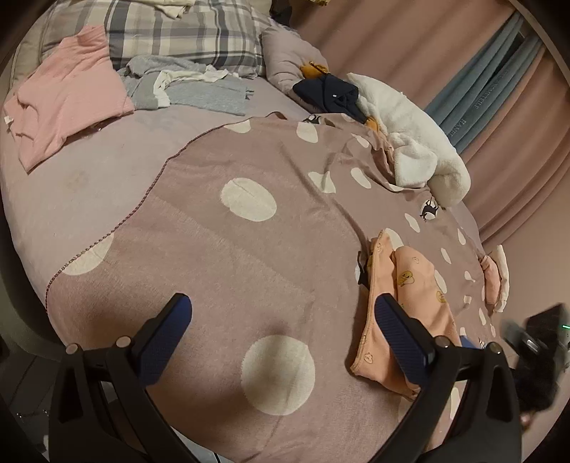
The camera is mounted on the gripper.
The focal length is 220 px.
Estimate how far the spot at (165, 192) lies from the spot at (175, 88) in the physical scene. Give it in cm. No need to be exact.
27 centimetres
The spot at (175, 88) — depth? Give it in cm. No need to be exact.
30 centimetres
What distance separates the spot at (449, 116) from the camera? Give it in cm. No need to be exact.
96 centimetres
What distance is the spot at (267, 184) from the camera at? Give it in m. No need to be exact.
0.28 metres
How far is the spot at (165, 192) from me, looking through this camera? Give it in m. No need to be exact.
0.19 metres
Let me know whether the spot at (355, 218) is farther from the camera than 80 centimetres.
nope
